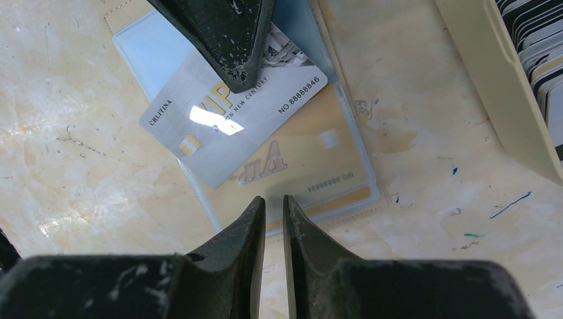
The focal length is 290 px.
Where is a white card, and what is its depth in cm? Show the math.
Position in the image: (212, 124)
Opposite edges: (188, 53), (268, 137)
Size in pixels = √((268 - 188)² + (137 - 53)²) = 116 px
Real size ≈ 5.6 cm
Depth = focal length × real size / size in pixels = 290 × 5.6 / 116 = 14.0 cm
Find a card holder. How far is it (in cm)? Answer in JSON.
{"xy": [472, 16], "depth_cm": 11.3}
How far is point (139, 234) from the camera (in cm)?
19.5
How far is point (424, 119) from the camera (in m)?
0.15
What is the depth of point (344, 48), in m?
0.14
